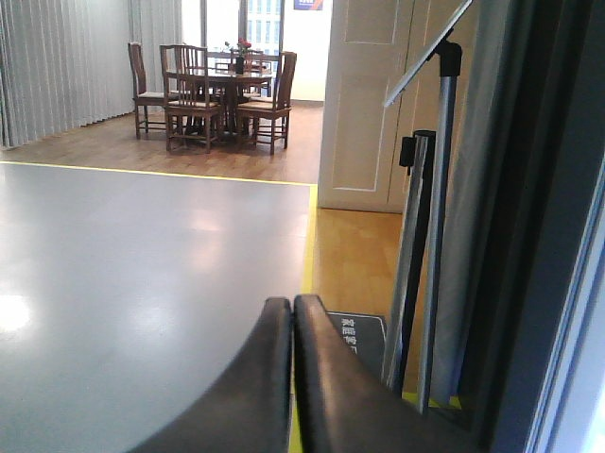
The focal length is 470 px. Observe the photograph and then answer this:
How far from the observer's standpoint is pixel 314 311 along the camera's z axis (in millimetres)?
105

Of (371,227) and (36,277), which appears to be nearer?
(36,277)

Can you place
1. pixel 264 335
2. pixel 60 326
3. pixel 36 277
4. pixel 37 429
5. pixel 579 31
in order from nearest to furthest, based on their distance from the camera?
pixel 264 335 → pixel 579 31 → pixel 37 429 → pixel 60 326 → pixel 36 277

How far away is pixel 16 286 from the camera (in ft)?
6.720

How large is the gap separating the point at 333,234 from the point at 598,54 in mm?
2438

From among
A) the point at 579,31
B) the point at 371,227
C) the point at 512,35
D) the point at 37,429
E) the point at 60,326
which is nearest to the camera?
the point at 579,31

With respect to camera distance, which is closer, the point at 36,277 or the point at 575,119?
the point at 575,119

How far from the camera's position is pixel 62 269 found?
221.7cm

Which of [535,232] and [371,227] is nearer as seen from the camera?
[535,232]

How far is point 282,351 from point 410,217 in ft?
3.221

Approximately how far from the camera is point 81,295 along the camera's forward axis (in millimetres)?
1991

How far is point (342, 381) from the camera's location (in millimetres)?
78

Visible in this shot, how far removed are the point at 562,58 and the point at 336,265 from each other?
2026mm

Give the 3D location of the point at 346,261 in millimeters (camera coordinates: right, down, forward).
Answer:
(288, 296, 2435)

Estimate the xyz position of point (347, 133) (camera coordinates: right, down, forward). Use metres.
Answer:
(0.392, -0.502, 3.260)

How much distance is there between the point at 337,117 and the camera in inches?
127.23

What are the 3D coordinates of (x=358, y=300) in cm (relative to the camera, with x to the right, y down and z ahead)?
(29.8, 42.2, 206.8)

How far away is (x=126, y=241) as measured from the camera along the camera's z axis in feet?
8.391

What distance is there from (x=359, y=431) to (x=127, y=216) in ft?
9.958

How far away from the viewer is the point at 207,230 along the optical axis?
109.00 inches

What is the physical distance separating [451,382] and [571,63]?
4.163 feet

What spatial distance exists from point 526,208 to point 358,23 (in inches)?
111.39

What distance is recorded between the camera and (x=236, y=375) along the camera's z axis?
0.081 meters
